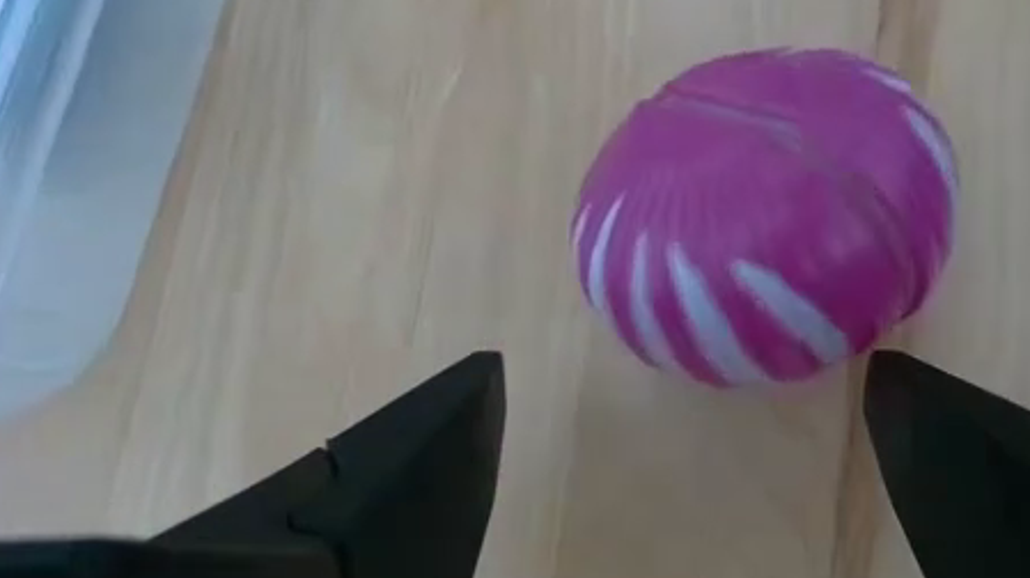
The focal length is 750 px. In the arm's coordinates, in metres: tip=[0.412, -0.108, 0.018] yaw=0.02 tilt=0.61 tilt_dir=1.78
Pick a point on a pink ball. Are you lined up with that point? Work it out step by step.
Pink ball: pixel (762, 228)
Going straight down, the gripper lands at: (691, 390)
Error right in the image ≈ 0.010 m
Error up in the image ≈ 0.018 m
Image right, in the arm's axes = (cos(yaw), sin(yaw)) = (cos(0.02), sin(0.02)) = (1.000, 0.020)
Image up, in the arm's axes = (-sin(yaw), cos(yaw)) = (-0.020, 1.000)
Move = error right × image right + error up × image up = 0.010 × (1.000, 0.020) + 0.018 × (-0.020, 1.000) = (0.010, 0.018) m
New position = tip + move = (0.412, -0.108) + (0.010, 0.018) = (0.422, -0.090) m
Distance to move = √(0.010² + 0.018²) = 0.021 m
Lined up (within 0.02 m)? 0.021 ≥ 0.02, so no
